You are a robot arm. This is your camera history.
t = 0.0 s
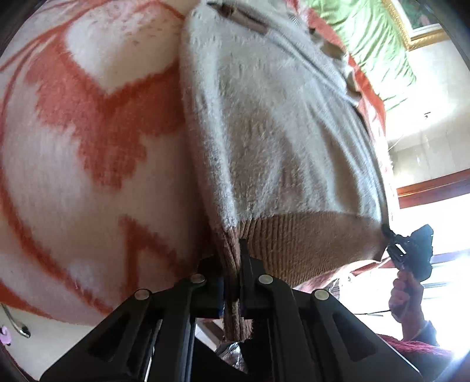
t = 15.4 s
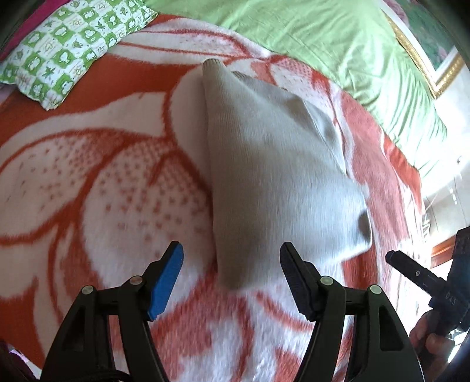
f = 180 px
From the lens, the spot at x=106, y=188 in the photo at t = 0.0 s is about 8.7 centimetres away.
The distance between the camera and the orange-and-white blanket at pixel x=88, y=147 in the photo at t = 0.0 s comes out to 8.1 centimetres.
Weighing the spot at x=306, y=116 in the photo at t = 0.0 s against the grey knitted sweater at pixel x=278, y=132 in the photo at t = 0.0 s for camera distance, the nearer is the grey knitted sweater at pixel x=278, y=132 in the photo at t = 0.0 s.
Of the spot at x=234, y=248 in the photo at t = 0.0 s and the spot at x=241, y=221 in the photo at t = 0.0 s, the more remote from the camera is the spot at x=241, y=221 in the photo at t = 0.0 s.
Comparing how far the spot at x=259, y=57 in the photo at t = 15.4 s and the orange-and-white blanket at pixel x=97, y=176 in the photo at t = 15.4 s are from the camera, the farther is the spot at x=259, y=57 in the photo at t = 15.4 s.
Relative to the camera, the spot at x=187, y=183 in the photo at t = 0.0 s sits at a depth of 11.5 centimetres.
